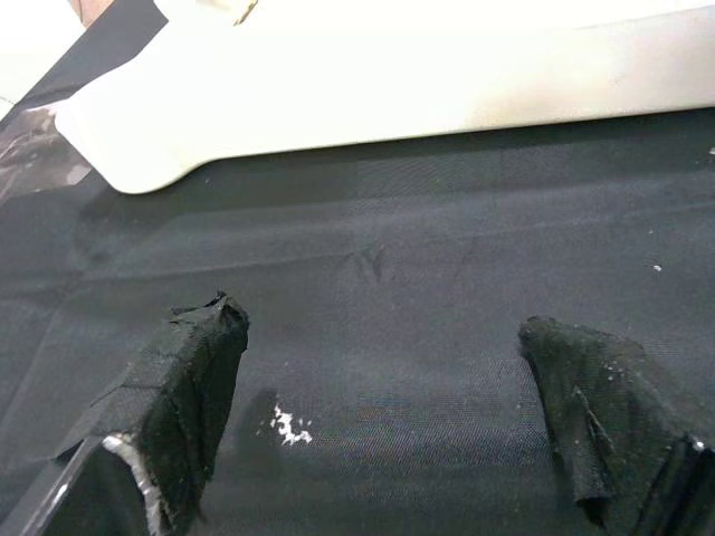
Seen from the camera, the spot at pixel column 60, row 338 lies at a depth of 165mm.
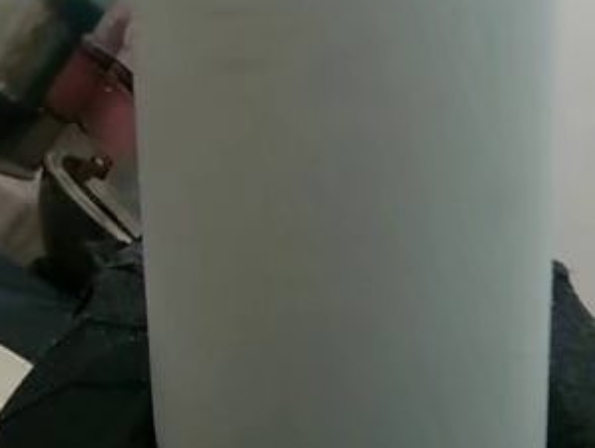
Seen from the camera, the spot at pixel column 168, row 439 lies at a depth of 62mm.
